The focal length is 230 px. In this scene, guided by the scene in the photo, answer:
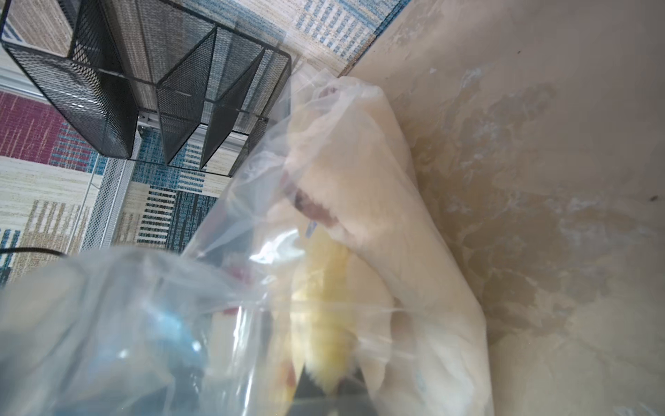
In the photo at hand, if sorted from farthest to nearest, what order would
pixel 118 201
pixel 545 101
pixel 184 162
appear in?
pixel 184 162 > pixel 118 201 > pixel 545 101

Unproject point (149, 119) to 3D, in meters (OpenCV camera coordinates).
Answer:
(-0.452, -0.204, 0.574)

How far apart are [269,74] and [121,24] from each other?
23.8 centimetres

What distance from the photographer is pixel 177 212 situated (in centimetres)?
64.1

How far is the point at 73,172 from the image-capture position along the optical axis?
0.544 metres

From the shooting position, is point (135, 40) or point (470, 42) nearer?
point (470, 42)

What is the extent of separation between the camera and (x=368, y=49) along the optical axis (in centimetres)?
35.3

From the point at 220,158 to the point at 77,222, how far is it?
345 millimetres

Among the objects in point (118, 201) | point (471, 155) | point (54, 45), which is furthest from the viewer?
point (118, 201)

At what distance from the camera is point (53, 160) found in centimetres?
53.0

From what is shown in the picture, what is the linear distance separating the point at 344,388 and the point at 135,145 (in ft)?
2.418

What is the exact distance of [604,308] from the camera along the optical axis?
116 millimetres

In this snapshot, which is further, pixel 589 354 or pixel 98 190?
pixel 98 190

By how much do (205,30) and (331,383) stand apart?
48.0 centimetres

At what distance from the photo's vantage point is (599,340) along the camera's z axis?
117 mm

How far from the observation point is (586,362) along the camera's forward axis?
11.9 centimetres

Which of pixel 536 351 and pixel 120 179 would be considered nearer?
pixel 536 351

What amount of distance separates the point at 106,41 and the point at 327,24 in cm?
36.3

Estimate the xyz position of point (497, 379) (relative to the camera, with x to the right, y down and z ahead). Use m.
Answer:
(0.104, 0.100, 0.149)

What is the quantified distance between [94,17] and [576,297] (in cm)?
61.3

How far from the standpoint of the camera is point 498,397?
0.147 m

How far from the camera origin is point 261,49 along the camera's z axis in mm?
389

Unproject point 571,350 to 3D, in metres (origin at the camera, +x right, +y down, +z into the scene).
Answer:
(0.124, 0.069, 0.124)
